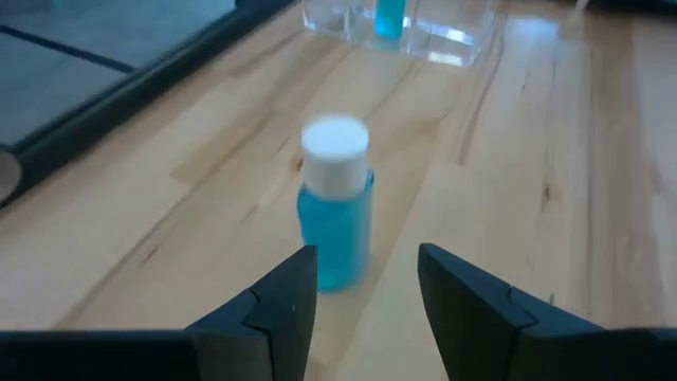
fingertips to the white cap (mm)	12 to the left, 33 up, 15 forward
